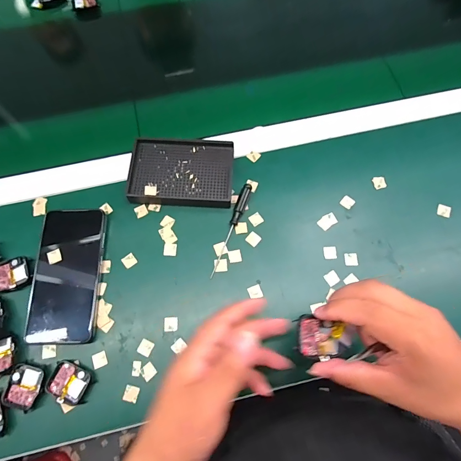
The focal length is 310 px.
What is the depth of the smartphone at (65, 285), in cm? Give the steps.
Opposite edges: (74, 210), (57, 344)
Physical size across the view ~ 16.5 cm
Apparent size = sqrt((74 - 57)**2 + (344 - 210)**2) = 135 px
Depth = focal length * physical size / apparent size = 310 * 16.5 / 135 = 37.9 cm
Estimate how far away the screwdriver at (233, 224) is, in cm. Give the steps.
Opposite edges: (247, 182), (212, 277)
Physical size across the view ~ 13.0 cm
Apparent size = sqrt((247 - 212)**2 + (277 - 182)**2) = 101 px
Depth = focal length * physical size / apparent size = 310 * 13.0 / 101 = 39.9 cm
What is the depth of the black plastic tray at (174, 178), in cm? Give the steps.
Opposite edges: (128, 169), (232, 175)
Physical size across the view ~ 14.1 cm
Apparent size = sqrt((232 - 128)**2 + (175 - 169)**2) = 104 px
Depth = focal length * physical size / apparent size = 310 * 14.1 / 104 = 42.0 cm
